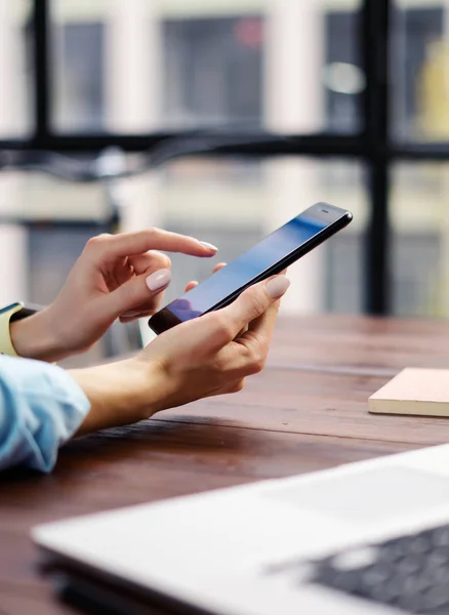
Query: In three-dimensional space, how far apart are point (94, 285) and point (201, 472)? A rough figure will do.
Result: My estimate is 27 cm.
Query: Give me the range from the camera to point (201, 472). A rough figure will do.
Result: That's 76 cm.
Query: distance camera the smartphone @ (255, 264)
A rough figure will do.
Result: The depth is 91 cm.
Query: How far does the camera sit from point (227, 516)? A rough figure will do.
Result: Roughly 65 cm from the viewpoint.
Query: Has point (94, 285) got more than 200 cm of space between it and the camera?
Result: no
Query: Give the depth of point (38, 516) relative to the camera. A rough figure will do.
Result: Its depth is about 70 cm.
